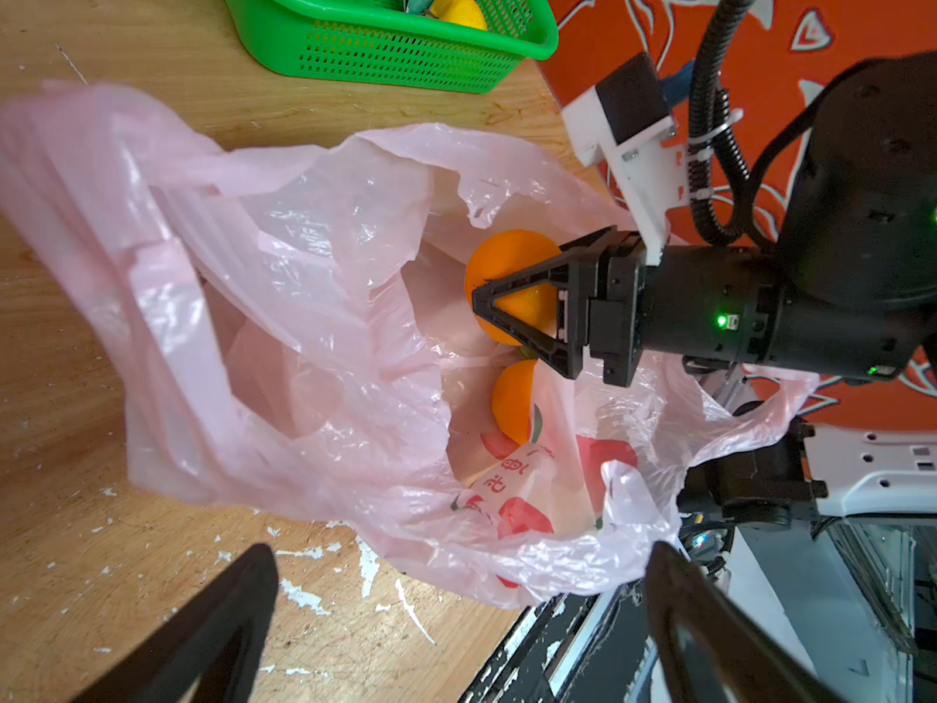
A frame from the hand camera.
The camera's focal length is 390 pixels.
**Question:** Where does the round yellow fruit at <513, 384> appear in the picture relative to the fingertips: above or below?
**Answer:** above

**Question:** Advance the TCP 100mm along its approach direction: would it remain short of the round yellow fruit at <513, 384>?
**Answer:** yes

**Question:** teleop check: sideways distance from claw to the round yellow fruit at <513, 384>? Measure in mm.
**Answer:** 53mm right

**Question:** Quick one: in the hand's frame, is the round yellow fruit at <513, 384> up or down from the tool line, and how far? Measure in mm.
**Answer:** 100mm down

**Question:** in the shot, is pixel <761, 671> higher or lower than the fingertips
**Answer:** lower

